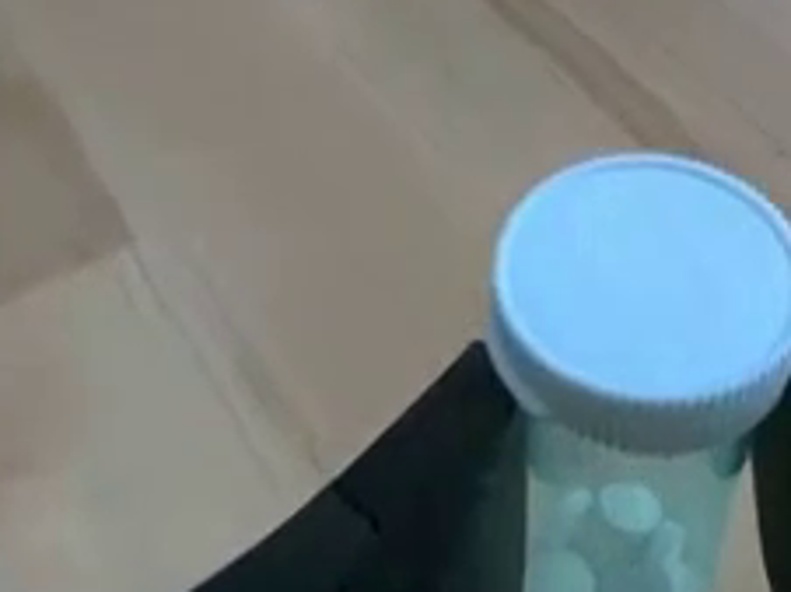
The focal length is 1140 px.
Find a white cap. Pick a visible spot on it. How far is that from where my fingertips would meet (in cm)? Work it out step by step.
Where the fingertips would meet: pixel (652, 381), depth ≈ 10.9 cm
White cap: pixel (652, 274), depth ≈ 8.9 cm
Forward = object depth - fingertip depth = 8.9 - 10.9 = -2.0 cm
Right of the fingertips ≈ -0.2 cm
Down from the fingertips ≈ -1.2 cm
Distance = sqrt(forward^2 + right^2 + down^2) = sqrt((-2.0)^2 + (-0.2)^2 + (-1.2)^2) = 2.3 cm
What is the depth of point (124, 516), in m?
0.161
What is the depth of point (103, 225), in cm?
20.0
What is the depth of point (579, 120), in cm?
21.3
